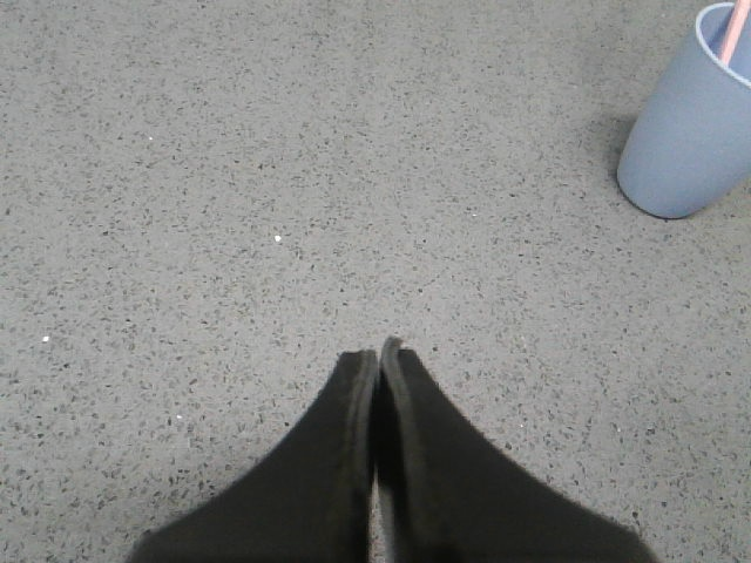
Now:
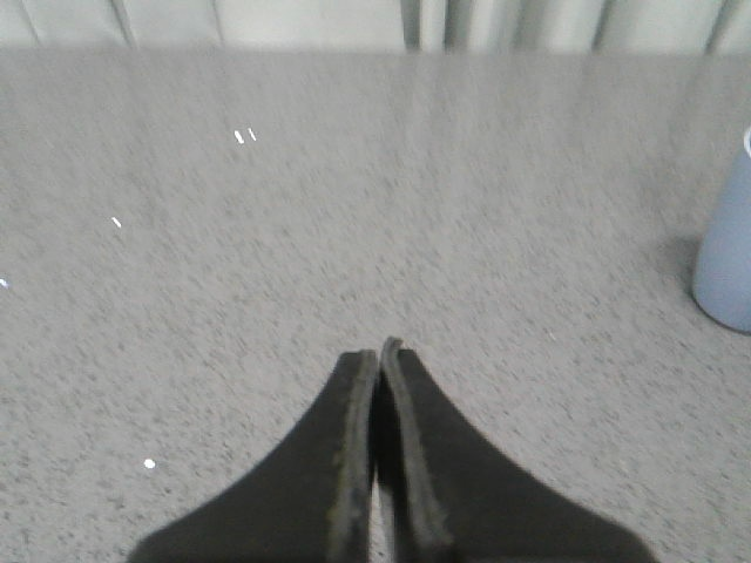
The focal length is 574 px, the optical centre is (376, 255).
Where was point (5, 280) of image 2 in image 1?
out of view
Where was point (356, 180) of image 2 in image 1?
[282, 30]
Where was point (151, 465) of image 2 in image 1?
[52, 337]
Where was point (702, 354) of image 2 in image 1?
[614, 237]
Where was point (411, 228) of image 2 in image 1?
[340, 91]
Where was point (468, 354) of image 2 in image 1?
[389, 231]
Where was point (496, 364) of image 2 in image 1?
[416, 242]
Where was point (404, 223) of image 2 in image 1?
[332, 85]
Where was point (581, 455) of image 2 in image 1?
[486, 331]
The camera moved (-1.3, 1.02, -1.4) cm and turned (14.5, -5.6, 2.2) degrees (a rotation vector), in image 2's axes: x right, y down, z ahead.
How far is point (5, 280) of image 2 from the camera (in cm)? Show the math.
Same point in image 1: out of view, so can't triangulate
Estimated depth: about 34.9 cm
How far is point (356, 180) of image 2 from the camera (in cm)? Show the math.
Same point in image 1: (282, 30)
Lens distortion: small
With the camera's turn undone = (282, 30) rotated by (-14.5, 5.6, -2.2) degrees = (338, 189)
Parallax in x = 338 - 356 = -18 px
Pixels from centre = 338 - 376 = -38 px
Depth = (focal length * move right - pixels from centre * move ahead) / parallax = (574 * (-1.3) - (-38) * (-1.4)) / (-18) = (-746.2 - 53.2) / (-18) = -799.4 / (-18) = 44.4 cm
